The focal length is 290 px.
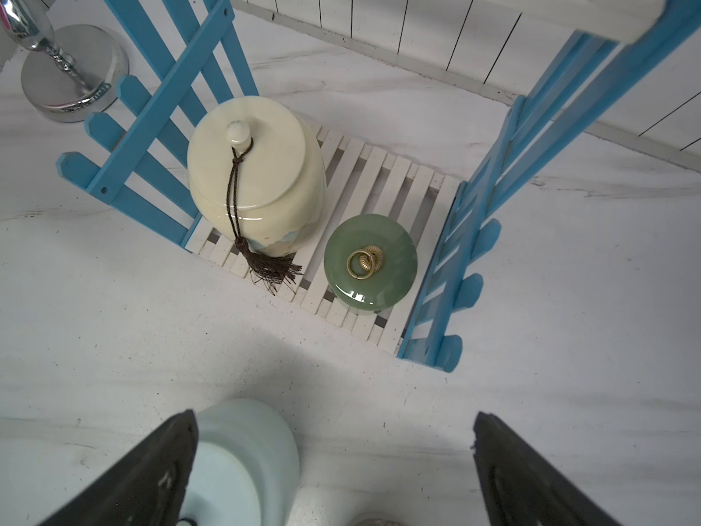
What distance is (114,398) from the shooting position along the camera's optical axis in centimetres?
32.1

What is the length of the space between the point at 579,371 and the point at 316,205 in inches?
12.97

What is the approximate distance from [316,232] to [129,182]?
0.899 ft

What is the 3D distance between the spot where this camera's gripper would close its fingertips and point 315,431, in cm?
25.3

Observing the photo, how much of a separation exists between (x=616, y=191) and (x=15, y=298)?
2.522 ft

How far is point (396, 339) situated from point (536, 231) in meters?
0.22

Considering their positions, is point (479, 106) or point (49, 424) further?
point (479, 106)

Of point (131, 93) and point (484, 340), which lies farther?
point (484, 340)

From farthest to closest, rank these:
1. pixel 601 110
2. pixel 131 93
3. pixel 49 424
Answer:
pixel 49 424, pixel 131 93, pixel 601 110

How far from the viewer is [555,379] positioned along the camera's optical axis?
0.33m

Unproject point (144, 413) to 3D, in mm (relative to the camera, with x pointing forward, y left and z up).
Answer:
(318, 232, -158)

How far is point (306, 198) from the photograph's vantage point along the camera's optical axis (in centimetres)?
25.7

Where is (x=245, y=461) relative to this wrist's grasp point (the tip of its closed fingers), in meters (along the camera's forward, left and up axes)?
(0.111, 0.071, -0.081)

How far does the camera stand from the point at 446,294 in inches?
8.08

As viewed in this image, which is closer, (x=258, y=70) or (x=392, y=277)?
(x=392, y=277)

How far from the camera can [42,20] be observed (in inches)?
13.74

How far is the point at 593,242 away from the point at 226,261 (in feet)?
1.46

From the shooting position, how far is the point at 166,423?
82 millimetres

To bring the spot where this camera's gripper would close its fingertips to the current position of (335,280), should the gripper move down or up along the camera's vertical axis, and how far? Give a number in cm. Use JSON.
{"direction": "up", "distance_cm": 3.7}

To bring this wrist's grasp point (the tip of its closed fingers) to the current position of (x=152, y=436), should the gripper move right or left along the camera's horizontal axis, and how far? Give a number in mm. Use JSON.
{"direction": "left", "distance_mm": 50}

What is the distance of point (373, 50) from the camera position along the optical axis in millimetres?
456

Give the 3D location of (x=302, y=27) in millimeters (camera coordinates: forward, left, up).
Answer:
(460, 78, 345)

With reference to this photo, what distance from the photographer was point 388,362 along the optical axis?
33.4 cm

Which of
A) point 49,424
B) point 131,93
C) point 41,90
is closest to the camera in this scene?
point 131,93

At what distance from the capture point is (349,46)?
452mm

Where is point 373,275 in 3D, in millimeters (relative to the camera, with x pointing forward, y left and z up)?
(245, -18, -10)
